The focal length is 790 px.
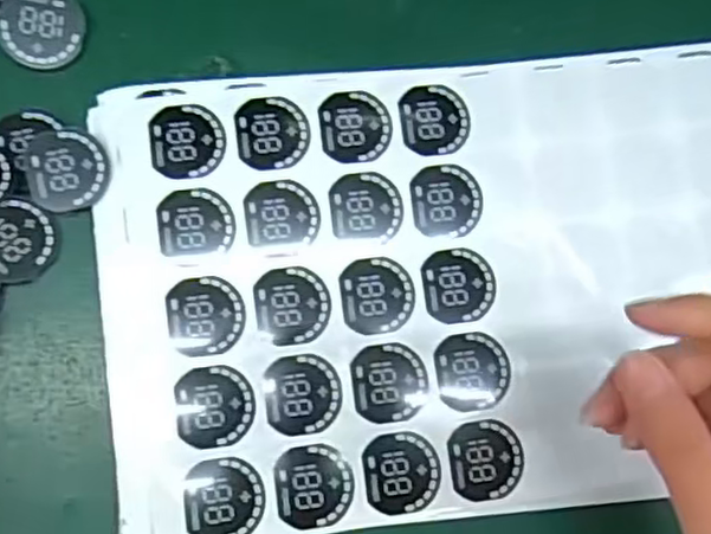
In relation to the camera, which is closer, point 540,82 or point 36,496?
point 36,496

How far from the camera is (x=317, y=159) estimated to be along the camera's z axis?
31.3 cm

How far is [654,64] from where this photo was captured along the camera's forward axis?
0.336 m

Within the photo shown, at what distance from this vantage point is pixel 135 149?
30.7 centimetres

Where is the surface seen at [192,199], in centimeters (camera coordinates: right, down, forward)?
(-6.3, -2.6, 30.5)

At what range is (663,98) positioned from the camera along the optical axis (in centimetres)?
33.6

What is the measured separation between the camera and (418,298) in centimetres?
31.1

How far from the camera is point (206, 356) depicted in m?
0.299

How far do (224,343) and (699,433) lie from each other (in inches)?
6.58

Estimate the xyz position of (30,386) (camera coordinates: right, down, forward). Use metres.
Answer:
(-0.121, 0.044, 0.296)

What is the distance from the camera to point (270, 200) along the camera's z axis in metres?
0.309

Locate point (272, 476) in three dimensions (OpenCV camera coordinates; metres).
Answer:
(-0.031, 0.077, 0.294)

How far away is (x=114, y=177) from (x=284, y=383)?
102 millimetres

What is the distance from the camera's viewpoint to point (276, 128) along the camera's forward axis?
31.3 cm

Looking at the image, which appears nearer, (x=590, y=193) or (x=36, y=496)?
(x=36, y=496)

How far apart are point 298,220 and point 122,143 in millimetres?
74

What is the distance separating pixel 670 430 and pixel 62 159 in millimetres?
233

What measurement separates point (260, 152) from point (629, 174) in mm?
154

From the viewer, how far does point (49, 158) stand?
0.995 feet

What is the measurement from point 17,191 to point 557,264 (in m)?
0.212
